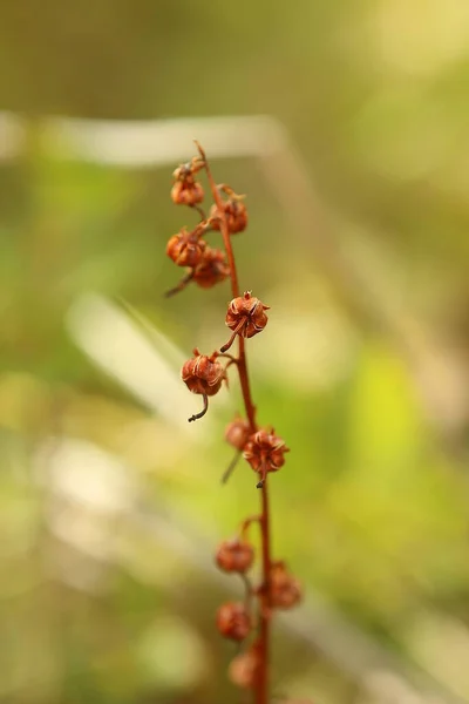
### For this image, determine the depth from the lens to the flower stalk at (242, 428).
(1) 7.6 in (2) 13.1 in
1

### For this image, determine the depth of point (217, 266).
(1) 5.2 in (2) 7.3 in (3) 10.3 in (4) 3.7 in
2

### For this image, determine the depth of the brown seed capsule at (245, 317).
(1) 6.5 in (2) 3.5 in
1

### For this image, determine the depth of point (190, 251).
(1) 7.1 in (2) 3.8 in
1

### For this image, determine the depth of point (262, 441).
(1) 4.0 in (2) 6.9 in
2

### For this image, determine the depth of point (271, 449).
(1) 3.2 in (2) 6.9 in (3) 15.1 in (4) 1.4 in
2

